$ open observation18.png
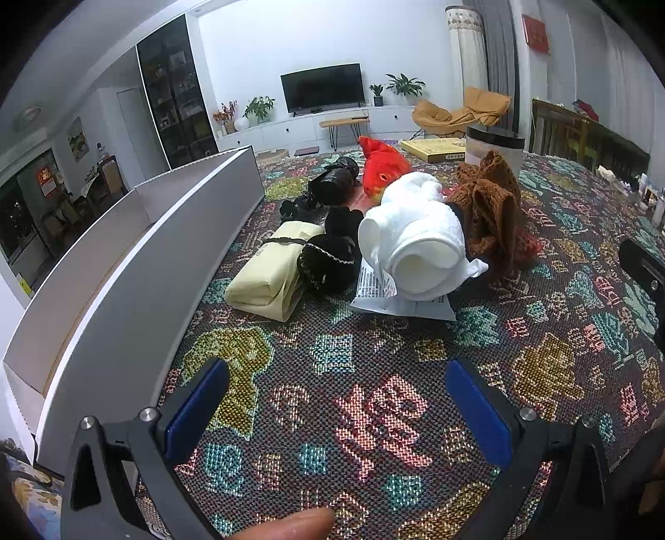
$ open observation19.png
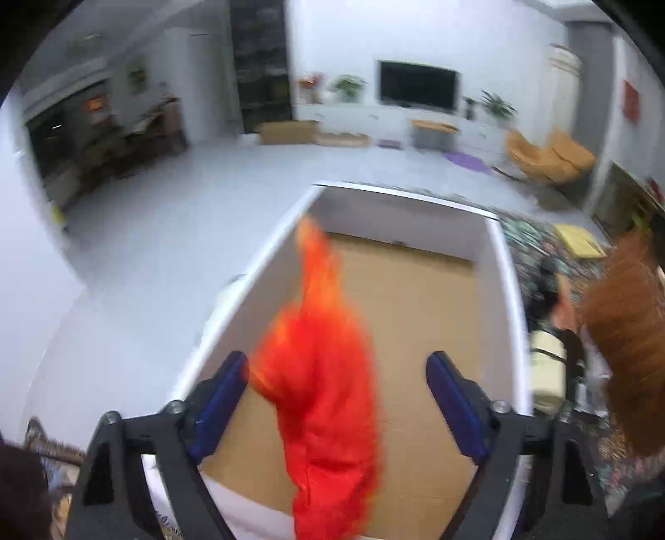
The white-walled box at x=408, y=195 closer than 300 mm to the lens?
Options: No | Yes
No

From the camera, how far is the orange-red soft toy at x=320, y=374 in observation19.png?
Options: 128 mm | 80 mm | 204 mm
128 mm

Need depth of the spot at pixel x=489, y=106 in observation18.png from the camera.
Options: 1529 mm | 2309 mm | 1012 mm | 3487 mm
1529 mm

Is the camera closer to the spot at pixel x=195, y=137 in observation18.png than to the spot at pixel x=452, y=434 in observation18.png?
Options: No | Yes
No

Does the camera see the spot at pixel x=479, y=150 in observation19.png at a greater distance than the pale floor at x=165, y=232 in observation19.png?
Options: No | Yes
Yes

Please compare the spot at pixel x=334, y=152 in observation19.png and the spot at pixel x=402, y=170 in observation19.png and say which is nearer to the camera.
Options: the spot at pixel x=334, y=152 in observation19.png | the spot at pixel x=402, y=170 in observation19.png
the spot at pixel x=402, y=170 in observation19.png

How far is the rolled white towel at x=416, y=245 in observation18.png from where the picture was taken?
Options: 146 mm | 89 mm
146 mm

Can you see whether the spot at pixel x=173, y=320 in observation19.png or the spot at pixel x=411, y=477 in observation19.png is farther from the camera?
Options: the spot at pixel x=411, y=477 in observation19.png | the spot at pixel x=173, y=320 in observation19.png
the spot at pixel x=173, y=320 in observation19.png

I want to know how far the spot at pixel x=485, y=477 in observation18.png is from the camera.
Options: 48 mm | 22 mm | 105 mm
105 mm

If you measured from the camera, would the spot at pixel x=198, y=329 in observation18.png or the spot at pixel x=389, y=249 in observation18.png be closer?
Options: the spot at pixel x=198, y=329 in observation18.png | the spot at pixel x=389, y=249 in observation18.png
the spot at pixel x=389, y=249 in observation18.png

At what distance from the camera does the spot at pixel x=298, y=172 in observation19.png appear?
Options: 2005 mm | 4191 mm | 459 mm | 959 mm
2005 mm

